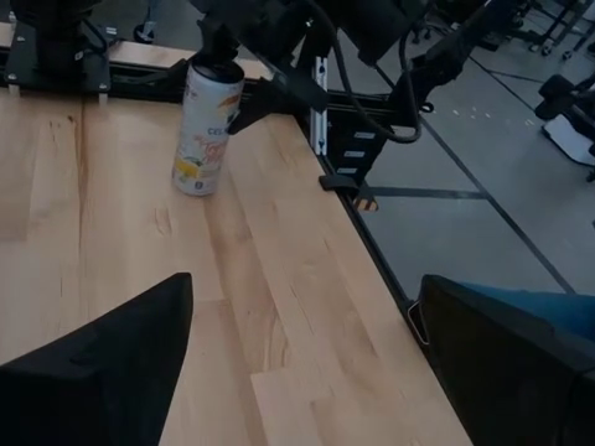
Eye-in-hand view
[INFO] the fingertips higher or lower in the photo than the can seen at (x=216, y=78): lower
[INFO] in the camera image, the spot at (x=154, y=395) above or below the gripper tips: below
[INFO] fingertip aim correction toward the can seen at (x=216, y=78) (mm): left by 76, up by 58
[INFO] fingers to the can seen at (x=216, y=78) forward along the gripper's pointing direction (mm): 333
